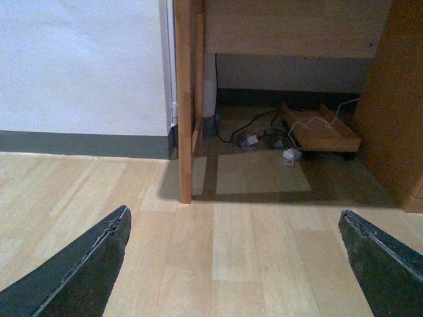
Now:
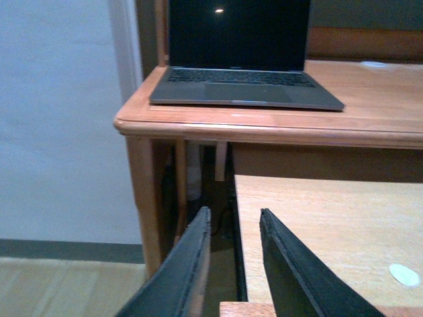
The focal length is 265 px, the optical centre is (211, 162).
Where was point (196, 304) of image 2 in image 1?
on the gripper
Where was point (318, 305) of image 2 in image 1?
on the gripper
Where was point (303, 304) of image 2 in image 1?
on the gripper
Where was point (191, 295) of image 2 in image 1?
on the gripper
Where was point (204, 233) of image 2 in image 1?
on the gripper
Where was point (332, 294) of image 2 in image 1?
on the gripper
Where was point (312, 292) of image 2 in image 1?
on the gripper
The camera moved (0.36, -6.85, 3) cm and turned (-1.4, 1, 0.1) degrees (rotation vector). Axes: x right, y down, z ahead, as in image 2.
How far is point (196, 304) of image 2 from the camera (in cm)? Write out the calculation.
Same point in image 1: it moves with the camera, so can't triangulate
Depth by eye ≈ 6.5 cm
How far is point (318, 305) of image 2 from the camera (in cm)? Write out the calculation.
Same point in image 1: it moves with the camera, so can't triangulate
Depth by eye ≈ 5.9 cm
